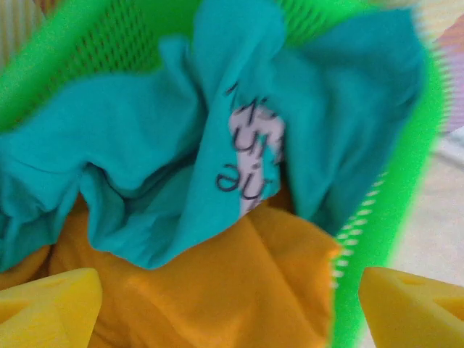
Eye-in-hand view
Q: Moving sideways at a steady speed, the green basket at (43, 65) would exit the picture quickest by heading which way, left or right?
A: left
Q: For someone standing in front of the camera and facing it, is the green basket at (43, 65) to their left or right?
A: right
